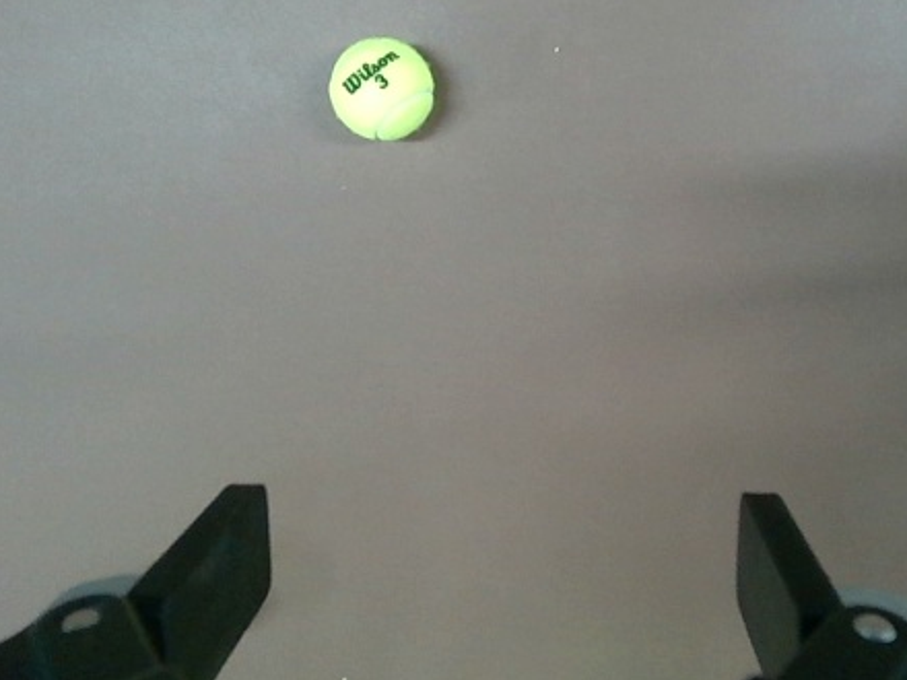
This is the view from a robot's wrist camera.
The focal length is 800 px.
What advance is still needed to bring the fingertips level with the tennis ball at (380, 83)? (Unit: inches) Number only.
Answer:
14.4
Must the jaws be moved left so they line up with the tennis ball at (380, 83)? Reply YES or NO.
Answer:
YES.
